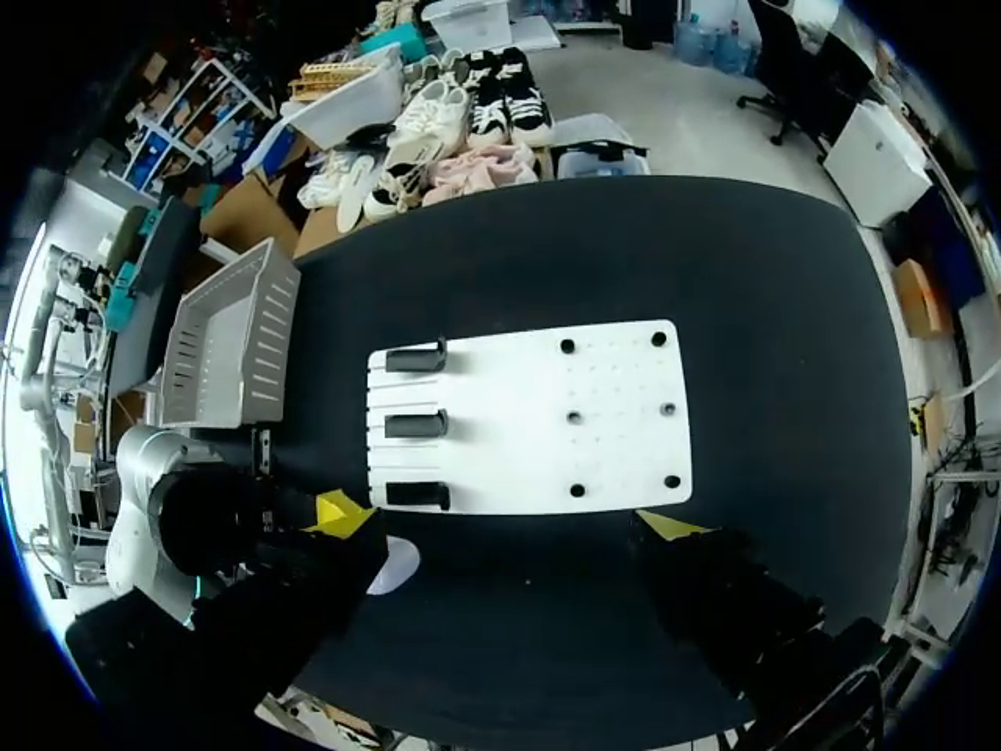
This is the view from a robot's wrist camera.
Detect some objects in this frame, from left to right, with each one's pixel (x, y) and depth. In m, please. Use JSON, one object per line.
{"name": "cardboard box", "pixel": [319, 229], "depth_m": 0.721}
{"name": "white sneaker", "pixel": [402, 180], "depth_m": 0.585}
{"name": "white plastic board", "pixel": [585, 418], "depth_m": 0.268}

